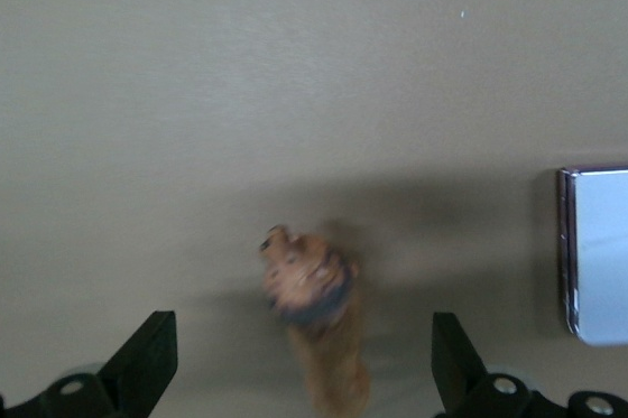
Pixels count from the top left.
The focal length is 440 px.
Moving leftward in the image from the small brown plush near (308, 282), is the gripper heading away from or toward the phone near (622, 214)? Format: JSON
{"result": "away from"}
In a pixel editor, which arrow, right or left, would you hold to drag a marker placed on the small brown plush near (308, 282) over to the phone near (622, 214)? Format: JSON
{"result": "right"}
